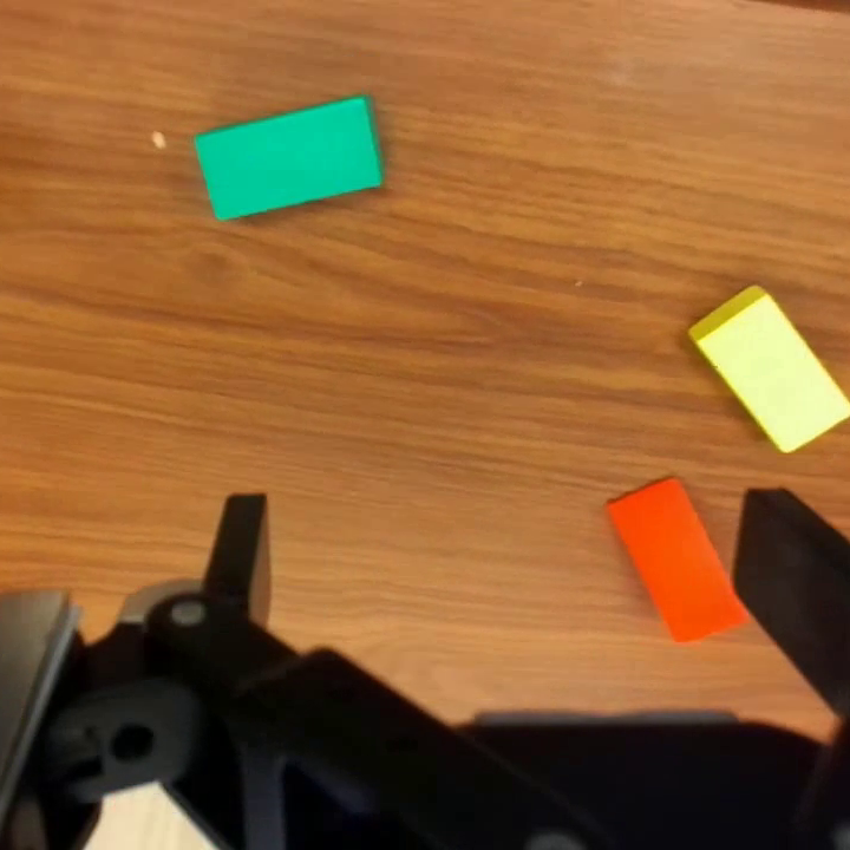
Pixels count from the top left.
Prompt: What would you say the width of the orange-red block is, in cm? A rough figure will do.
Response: 3cm

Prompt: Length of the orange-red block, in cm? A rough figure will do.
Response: 7cm

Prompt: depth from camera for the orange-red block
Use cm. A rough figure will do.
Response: 36cm

